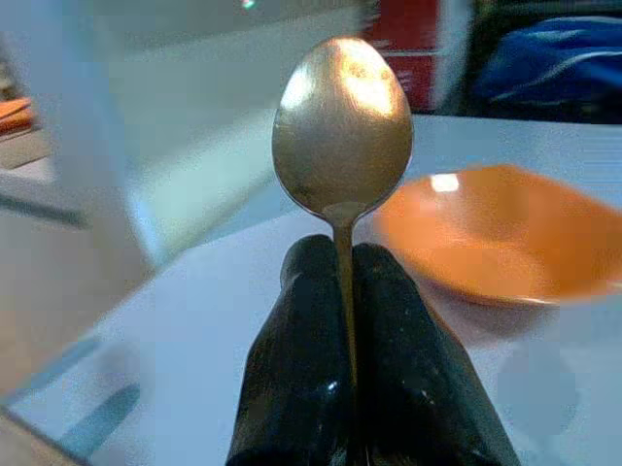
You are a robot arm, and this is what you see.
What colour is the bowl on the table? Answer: Orange
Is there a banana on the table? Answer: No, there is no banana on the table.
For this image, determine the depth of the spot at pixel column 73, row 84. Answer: 29 centimetres
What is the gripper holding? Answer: A metal spoon
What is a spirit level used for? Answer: A spirit level is used to check whether a surface is perfectly horizontal or vertical.
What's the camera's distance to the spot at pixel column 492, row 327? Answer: 25 centimetres
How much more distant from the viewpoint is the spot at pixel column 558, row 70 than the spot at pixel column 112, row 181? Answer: 28 centimetres
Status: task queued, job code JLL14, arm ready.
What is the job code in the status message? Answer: JLL14
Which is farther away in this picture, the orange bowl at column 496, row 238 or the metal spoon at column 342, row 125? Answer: the orange bowl
